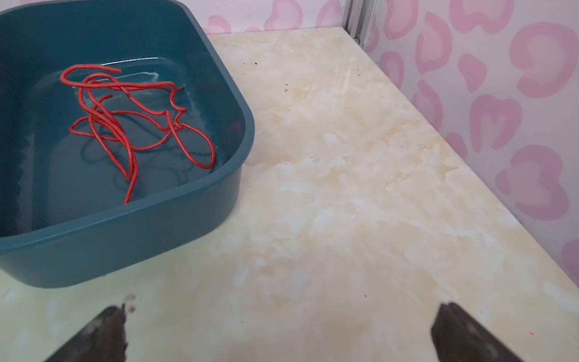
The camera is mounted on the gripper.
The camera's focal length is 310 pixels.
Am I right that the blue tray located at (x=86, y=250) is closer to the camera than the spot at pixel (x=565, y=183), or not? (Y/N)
Y
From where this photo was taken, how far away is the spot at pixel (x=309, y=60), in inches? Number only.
14.6
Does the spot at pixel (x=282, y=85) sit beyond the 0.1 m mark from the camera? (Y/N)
Y
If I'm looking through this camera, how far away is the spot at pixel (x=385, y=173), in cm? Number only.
26.9
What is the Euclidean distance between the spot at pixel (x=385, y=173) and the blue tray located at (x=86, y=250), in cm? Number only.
21.7
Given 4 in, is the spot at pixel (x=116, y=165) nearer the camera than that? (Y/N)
N
